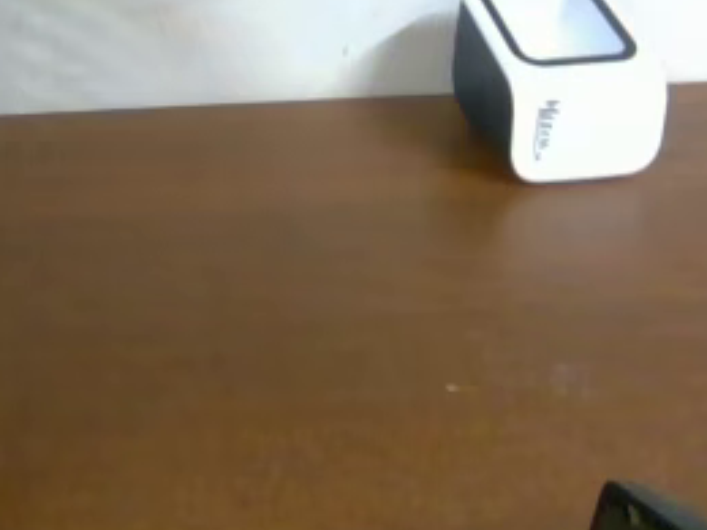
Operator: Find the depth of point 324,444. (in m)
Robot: About 0.350 m from the camera.
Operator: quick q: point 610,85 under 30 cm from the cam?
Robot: no
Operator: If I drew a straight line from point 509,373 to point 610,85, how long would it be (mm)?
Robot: Looks like 204 mm.
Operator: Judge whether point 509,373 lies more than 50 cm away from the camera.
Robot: no
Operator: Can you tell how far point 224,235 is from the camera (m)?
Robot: Its depth is about 0.472 m.
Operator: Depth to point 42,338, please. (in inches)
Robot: I'd estimate 15.2 in.
